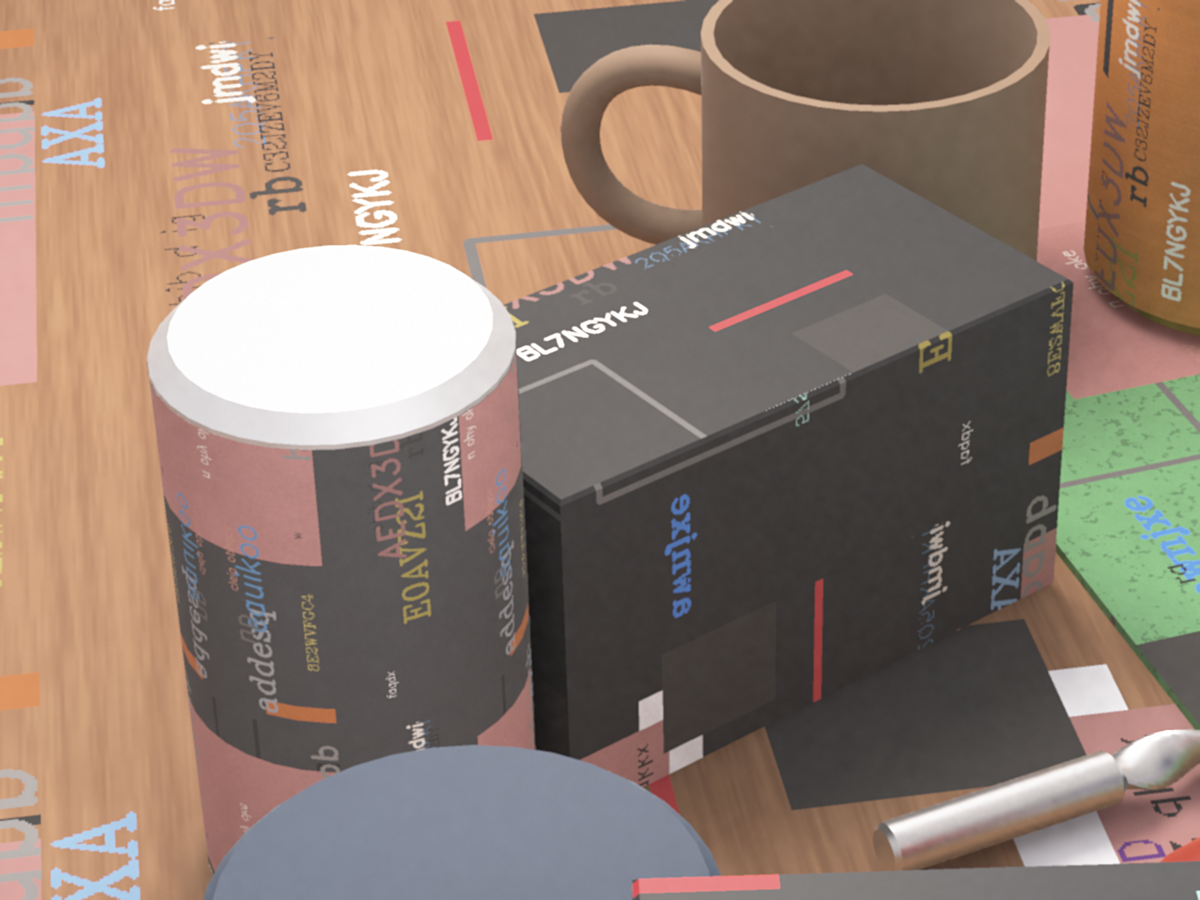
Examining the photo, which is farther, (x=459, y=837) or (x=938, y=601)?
(x=938, y=601)

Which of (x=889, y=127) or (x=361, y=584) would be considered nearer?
(x=361, y=584)

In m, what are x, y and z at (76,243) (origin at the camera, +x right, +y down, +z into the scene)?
(-0.140, -0.055, 0.834)

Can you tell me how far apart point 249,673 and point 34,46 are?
420 millimetres

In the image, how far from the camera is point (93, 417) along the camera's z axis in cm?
76.1

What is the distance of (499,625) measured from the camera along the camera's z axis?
572 millimetres

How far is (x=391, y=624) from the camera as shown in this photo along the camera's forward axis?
0.554 meters

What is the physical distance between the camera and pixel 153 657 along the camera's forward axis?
679mm

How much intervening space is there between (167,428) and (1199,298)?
31.1 centimetres

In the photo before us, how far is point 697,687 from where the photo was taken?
63.3cm

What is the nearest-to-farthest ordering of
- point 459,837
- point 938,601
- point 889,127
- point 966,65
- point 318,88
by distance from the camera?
point 459,837 → point 938,601 → point 889,127 → point 966,65 → point 318,88

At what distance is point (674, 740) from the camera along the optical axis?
0.636 m

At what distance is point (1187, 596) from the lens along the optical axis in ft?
2.243

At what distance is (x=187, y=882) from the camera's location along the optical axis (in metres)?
0.616

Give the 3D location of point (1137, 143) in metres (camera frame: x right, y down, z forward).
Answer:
(0.130, -0.074, 0.754)

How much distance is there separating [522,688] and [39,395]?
0.227 metres

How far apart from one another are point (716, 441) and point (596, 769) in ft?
0.534
